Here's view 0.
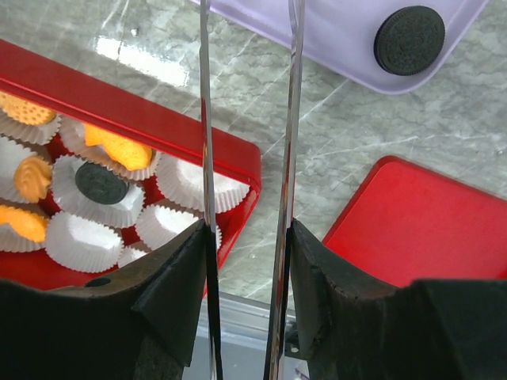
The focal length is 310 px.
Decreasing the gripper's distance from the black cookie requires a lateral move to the right.
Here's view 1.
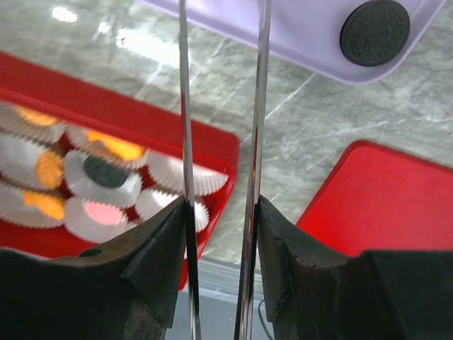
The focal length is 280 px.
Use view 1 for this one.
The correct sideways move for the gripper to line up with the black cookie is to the right.
